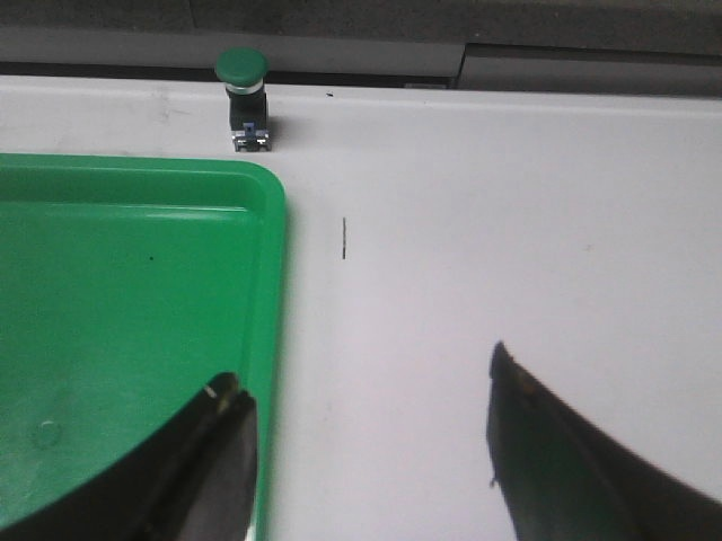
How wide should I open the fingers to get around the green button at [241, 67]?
3.6 cm
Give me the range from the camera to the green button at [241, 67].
40.4 cm
